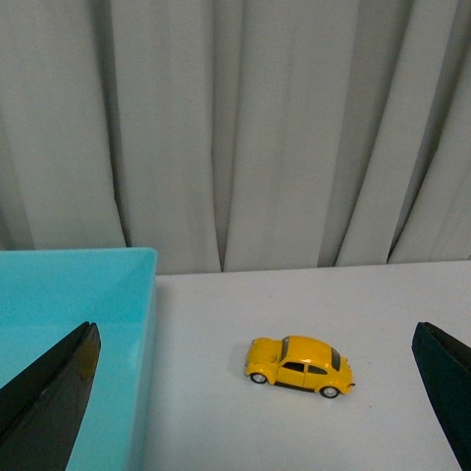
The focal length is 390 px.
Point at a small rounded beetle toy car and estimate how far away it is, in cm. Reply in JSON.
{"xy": [296, 362], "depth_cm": 37.3}
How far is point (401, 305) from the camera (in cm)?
49.7
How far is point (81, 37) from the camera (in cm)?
37.0
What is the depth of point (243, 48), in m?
0.390
